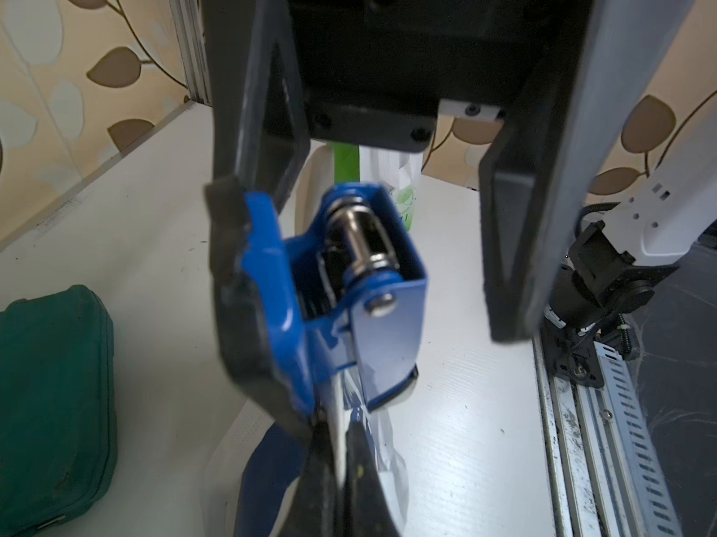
1. Tell me which of pixel (355, 506) and pixel (644, 497) is more distant from the lens.
pixel (644, 497)
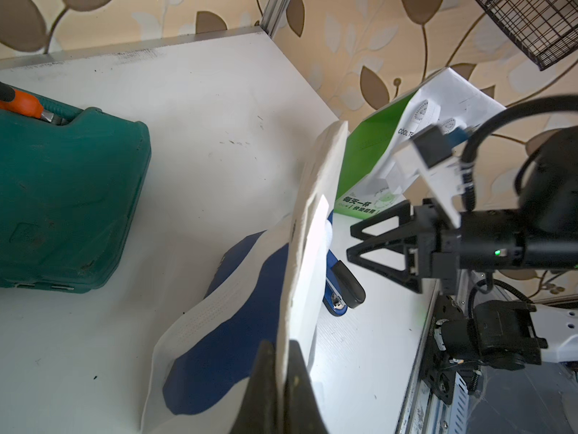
2. Tell me which of pixel (288, 281) and pixel (207, 45) is more distant from the lens.
pixel (207, 45)
